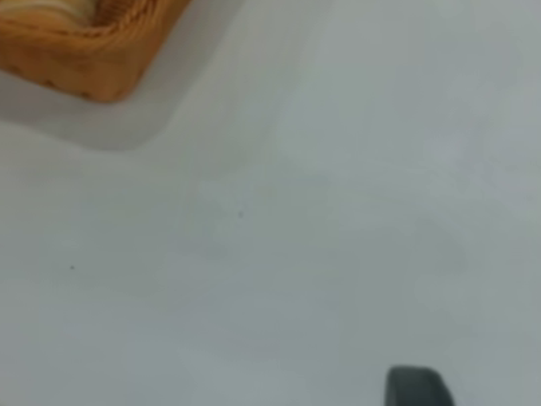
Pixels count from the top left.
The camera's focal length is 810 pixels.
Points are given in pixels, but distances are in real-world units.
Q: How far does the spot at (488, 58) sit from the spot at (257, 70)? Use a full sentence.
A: In the real scene, the spot at (257, 70) and the spot at (488, 58) are separated by 161 mm, point to point.
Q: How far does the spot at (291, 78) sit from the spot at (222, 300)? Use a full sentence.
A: In the real scene, the spot at (222, 300) and the spot at (291, 78) are separated by 169 mm, point to point.
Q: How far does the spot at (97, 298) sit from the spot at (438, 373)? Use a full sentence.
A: In the real scene, the spot at (438, 373) and the spot at (97, 298) are separated by 190 mm, point to point.
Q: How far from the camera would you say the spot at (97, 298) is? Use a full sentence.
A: The picture puts the spot at (97, 298) at a depth of 444 mm.
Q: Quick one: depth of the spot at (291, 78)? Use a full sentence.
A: The spot at (291, 78) is at a depth of 542 mm.
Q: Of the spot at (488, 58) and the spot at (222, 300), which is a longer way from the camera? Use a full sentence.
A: Looking at the spot at (488, 58) and the spot at (222, 300), the one further back is the spot at (488, 58).
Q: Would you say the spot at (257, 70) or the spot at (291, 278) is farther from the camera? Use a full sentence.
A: Comparing the spot at (257, 70) with the spot at (291, 278), the object at greater depth is the spot at (257, 70).
